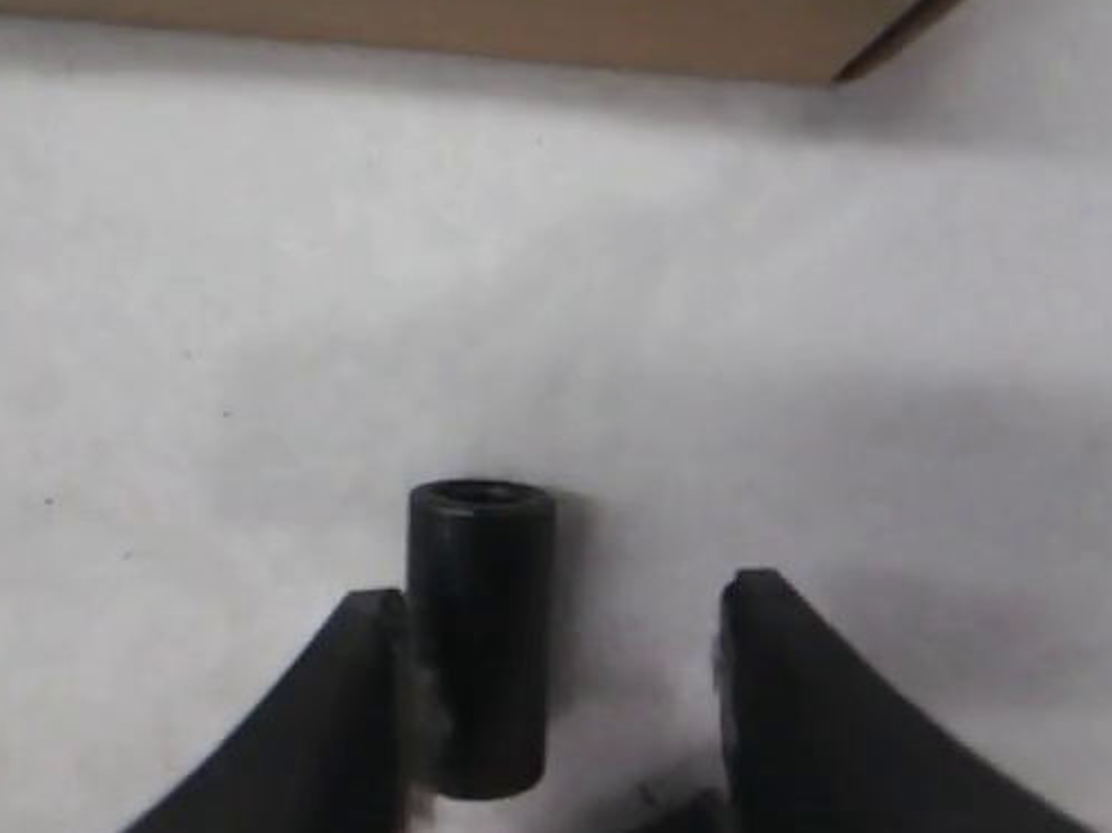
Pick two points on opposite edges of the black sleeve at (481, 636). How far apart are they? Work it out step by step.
Real size ≈ 3.6 cm
Edges: (481, 481), (481, 800)
Apparent size = 800 - 481 = 319 px
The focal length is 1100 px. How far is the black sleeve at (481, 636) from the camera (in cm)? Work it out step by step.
Depth = focal length * real size / apparent size = 1100 * 3.6 / 319 = 12.4 cm
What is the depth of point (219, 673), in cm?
13.8
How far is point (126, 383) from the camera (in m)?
0.135
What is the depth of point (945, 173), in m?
0.130
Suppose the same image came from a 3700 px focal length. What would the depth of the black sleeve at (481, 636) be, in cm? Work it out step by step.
Depth = focal length * real size / apparent size = 3700 * 3.6 / 319 = 41.8 cm
